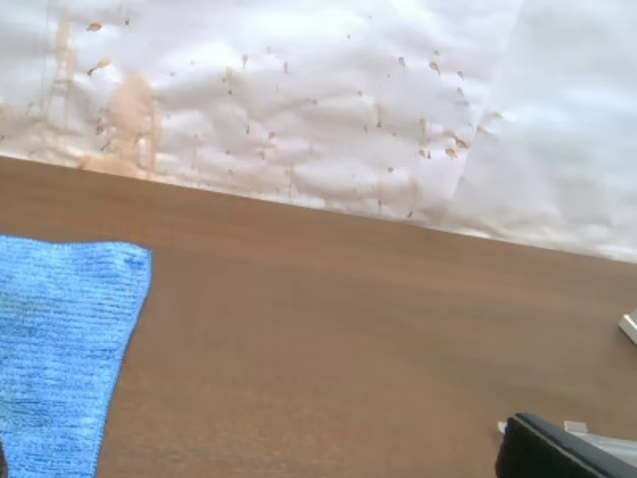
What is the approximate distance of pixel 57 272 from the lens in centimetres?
39.0

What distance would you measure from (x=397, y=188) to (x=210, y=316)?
0.330 m

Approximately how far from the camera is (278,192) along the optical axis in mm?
632

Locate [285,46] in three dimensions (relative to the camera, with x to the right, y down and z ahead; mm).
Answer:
(-37, -207, 563)

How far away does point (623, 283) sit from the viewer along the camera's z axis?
662 mm

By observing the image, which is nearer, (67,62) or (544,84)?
(67,62)

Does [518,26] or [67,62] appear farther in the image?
[518,26]

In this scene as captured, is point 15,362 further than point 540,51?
No

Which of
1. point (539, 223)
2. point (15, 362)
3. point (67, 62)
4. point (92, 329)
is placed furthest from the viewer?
point (539, 223)

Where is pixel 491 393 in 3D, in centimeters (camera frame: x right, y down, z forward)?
(12.9, 11.7, 41.0)

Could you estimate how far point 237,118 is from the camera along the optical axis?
58.7 centimetres

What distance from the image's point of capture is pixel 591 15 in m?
0.595

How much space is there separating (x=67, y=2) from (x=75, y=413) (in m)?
0.437

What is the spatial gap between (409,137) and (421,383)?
319 mm

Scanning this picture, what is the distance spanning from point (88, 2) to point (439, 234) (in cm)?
47.8

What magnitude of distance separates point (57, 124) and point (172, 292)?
0.292 metres

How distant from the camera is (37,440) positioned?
25.7cm

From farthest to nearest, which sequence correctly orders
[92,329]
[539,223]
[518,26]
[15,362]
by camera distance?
[539,223]
[518,26]
[92,329]
[15,362]

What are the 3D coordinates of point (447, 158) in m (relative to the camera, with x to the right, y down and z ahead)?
(0.148, -0.095, 0.639)

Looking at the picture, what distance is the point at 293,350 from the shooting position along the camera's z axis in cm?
39.1

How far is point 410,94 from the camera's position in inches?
23.68

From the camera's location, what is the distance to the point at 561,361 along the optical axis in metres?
0.476

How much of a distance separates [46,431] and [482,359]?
13.27 inches
